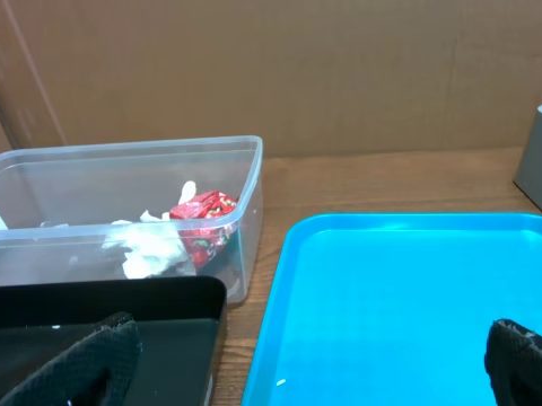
**From the tips of the fingers, how far forward along the approach axis is the red wrapper? Give it in millimeters.**
261 mm

**Gripper needs to go left or right to reach the red wrapper?**
left

